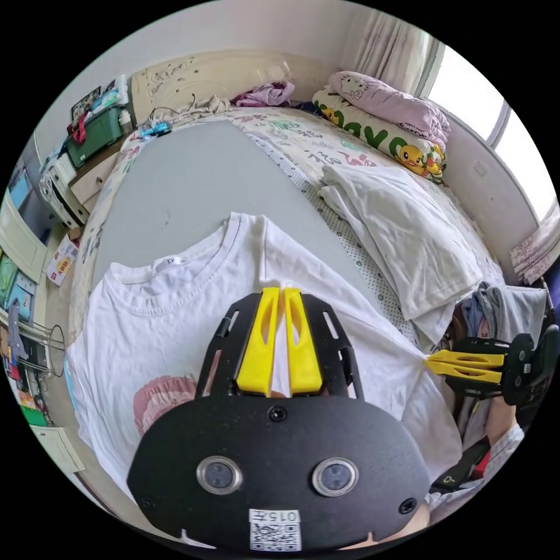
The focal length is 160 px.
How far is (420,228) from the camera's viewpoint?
22.7cm

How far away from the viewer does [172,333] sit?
0.193 metres

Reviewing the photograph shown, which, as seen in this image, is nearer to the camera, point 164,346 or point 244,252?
point 164,346

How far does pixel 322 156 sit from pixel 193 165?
43.9 centimetres

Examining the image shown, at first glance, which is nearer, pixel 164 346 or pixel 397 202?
pixel 164 346

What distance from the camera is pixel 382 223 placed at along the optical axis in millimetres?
261

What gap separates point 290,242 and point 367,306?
0.161 meters

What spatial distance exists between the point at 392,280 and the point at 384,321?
8.1 cm

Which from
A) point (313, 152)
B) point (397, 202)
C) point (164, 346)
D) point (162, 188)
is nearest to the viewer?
point (164, 346)

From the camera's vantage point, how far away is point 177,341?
0.190 m

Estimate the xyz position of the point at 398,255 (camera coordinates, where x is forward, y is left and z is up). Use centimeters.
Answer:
(24.1, -20.6, 5.1)

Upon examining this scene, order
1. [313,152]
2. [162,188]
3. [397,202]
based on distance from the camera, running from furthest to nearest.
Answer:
[313,152], [162,188], [397,202]

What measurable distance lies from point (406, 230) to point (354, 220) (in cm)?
10.3

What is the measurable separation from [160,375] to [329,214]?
0.409 metres

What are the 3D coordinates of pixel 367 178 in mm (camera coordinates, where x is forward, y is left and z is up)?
(287, -191, 235)

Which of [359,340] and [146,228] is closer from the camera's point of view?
[359,340]

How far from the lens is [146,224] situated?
0.268 meters

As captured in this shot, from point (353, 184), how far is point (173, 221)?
382 mm

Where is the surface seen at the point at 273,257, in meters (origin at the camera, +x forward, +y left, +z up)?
(0.257, 0.012, 0.042)

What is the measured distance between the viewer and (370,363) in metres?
0.193

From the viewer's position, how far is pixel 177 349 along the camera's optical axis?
0.608ft

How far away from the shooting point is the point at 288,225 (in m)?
0.292

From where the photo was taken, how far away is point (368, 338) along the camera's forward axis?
201mm
